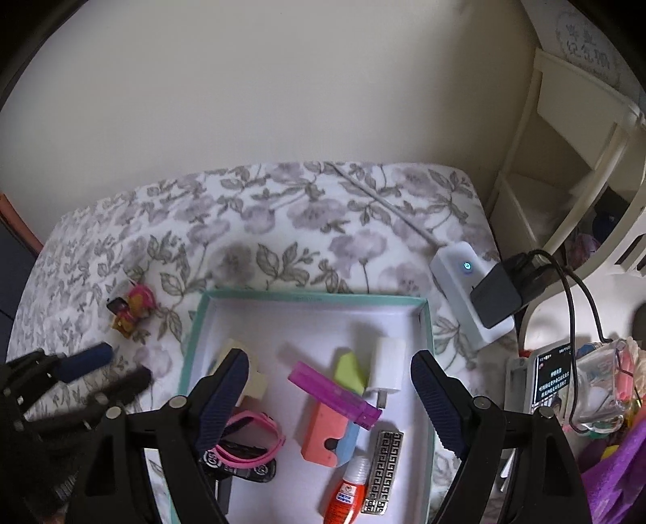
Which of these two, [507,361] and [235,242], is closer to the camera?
[507,361]

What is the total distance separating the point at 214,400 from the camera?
0.07 m

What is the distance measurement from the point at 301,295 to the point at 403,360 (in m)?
0.11

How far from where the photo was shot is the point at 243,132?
13.79 inches

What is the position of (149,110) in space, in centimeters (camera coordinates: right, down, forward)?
(-33.5, -32.7, 29.0)

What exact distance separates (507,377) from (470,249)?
14.5 centimetres

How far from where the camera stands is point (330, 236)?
11.72 inches

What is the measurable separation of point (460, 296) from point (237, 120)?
41.8 centimetres

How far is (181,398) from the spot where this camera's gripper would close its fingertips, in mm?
79

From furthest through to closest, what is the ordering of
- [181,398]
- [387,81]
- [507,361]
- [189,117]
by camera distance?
[189,117]
[387,81]
[507,361]
[181,398]

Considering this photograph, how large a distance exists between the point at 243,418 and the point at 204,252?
219 millimetres

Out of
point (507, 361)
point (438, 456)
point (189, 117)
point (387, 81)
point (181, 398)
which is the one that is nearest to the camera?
point (181, 398)

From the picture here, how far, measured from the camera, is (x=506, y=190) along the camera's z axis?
1.099 feet

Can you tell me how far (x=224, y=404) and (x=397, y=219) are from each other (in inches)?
11.33

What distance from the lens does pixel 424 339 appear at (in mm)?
213

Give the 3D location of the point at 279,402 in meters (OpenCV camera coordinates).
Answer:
(-0.043, 0.107, 0.204)

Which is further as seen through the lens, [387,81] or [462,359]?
[387,81]

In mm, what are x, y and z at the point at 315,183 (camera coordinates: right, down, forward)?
(-17, -150, 350)

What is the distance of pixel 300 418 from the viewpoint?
0.20 metres

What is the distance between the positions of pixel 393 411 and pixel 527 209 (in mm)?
378

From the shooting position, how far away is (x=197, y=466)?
0.149 feet

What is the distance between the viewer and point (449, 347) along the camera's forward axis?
22.1cm

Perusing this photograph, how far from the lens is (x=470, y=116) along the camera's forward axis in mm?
289

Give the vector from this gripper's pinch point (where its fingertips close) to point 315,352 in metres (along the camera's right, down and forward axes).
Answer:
(-0.012, 0.028, 0.097)

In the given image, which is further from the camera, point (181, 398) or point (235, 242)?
point (235, 242)

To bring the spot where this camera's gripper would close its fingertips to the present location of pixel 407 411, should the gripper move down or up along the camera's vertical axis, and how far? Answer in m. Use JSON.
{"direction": "down", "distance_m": 0.075}

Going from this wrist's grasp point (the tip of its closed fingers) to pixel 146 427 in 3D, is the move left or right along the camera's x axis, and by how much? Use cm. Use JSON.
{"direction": "left", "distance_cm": 6.0}
